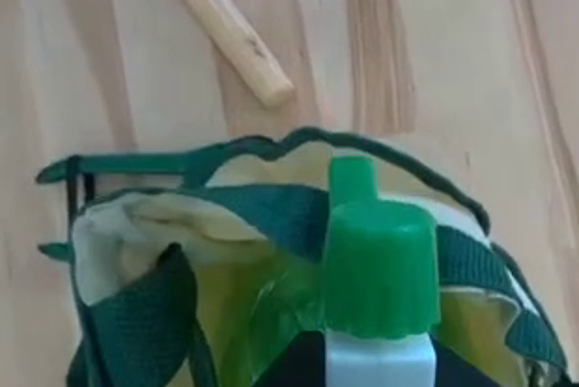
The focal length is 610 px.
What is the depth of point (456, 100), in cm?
26.7
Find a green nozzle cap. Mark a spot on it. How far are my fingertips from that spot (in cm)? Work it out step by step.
Where the fingertips would meet: pixel (373, 361), depth ≈ 10.9 cm
Green nozzle cap: pixel (381, 242), depth ≈ 8.3 cm
Ahead = object depth - fingertip depth = 8.3 - 10.9 = -2.6 cm
Right of the fingertips ≈ -0.1 cm
Down from the fingertips ≈ -2.1 cm
Distance = √(ahead² + right² + down²) = √((-2.6)² + (-0.1)² + (-2.1)²) = 3.3 cm
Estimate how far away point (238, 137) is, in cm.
27.7
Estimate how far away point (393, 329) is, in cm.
8.5
